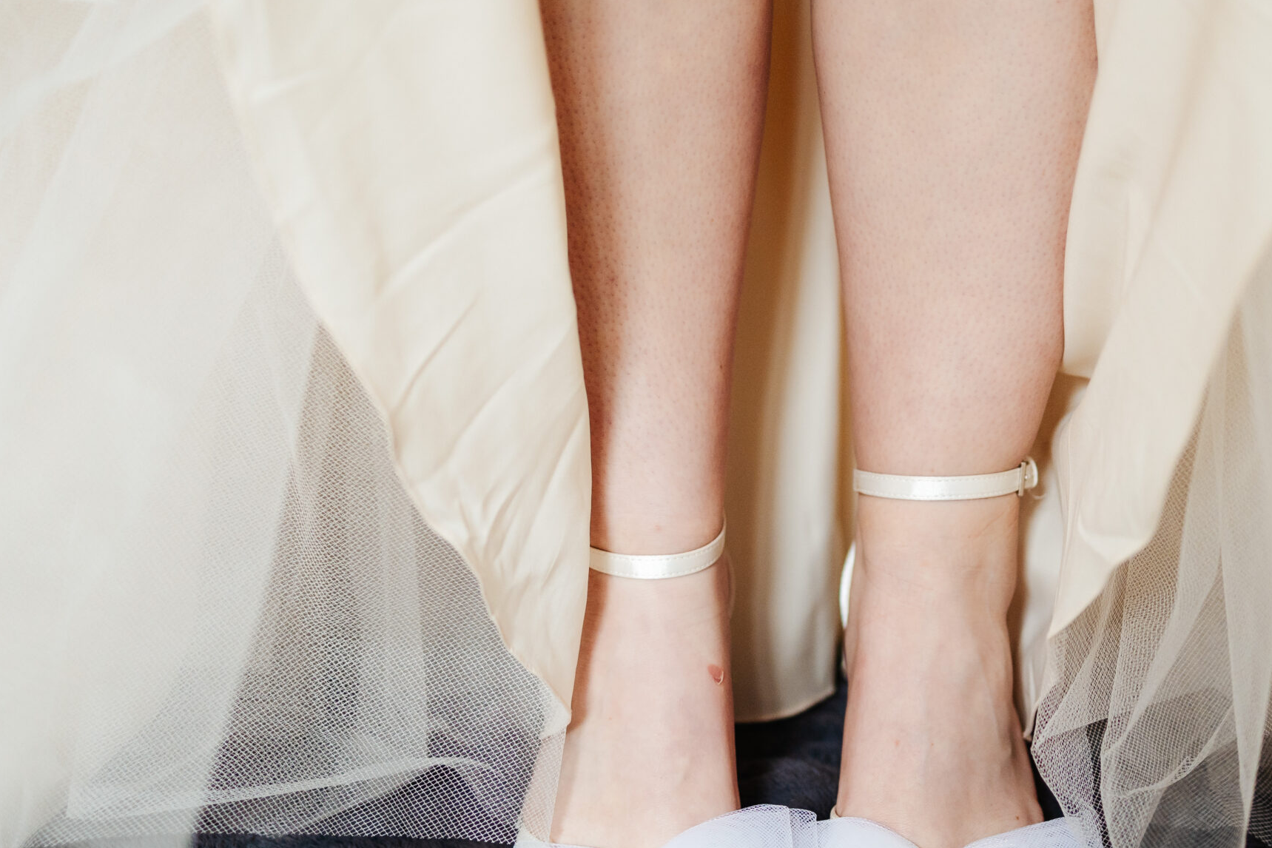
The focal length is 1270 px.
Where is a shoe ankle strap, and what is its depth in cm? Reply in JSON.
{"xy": [949, 485], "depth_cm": 51.8}
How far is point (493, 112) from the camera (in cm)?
40.0
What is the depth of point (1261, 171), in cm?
37.9
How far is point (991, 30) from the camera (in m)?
0.477
